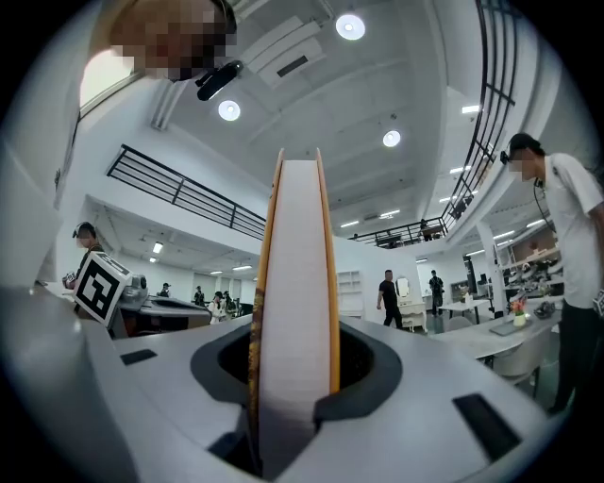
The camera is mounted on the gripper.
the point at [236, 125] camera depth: 3.45m
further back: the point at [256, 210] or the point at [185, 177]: The point at [256, 210]
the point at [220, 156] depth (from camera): 3.44m
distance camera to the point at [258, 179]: 4.64m
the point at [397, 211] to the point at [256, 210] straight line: 7.89m
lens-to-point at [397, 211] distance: 7.41m
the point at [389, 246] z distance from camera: 5.63m
